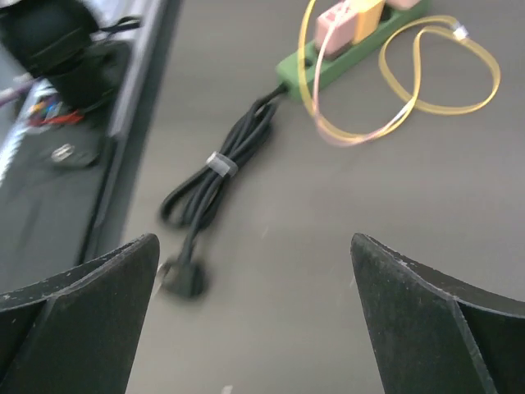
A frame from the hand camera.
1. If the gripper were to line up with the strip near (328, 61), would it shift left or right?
right
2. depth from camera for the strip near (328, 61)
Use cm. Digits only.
36.9
